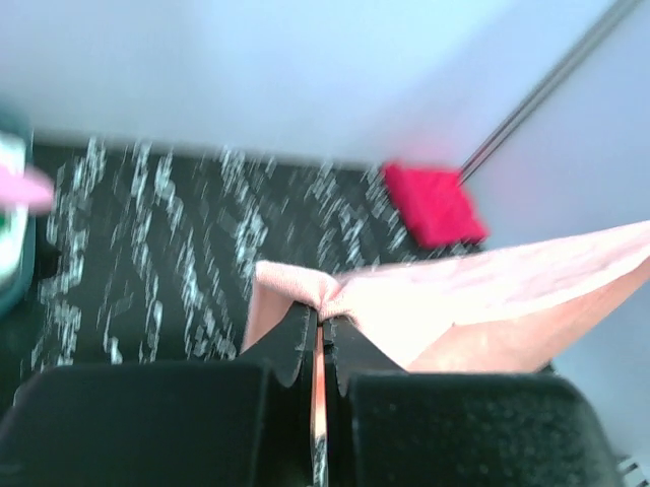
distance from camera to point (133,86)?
Around 618 millimetres.

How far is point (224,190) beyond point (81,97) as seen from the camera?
Just about 117 millimetres.

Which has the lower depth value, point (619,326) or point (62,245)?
I'd say point (62,245).

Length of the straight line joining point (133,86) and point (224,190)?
Approximately 218 millimetres.

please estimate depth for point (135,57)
Estimated at 578 millimetres.

